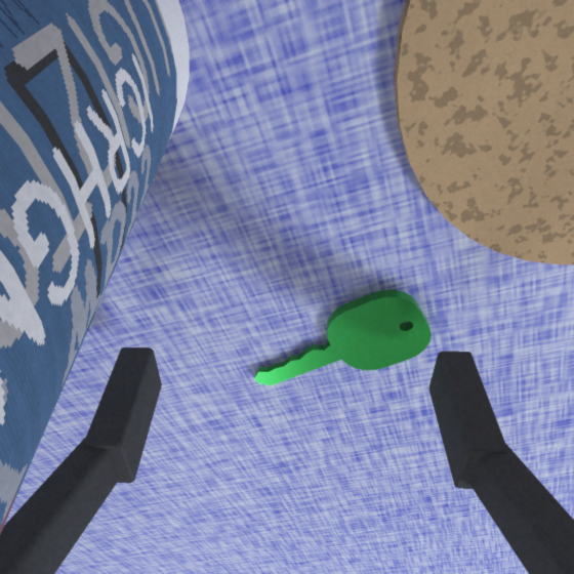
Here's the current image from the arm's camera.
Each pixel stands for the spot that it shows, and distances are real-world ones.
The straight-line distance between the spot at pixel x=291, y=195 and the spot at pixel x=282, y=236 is 1.2 cm.
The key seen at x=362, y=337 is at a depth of 14.4 cm.
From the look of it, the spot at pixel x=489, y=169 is 10.8 cm from the camera.
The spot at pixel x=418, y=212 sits 12.0 cm from the camera.
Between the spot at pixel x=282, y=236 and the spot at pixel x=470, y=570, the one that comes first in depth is the spot at pixel x=282, y=236.
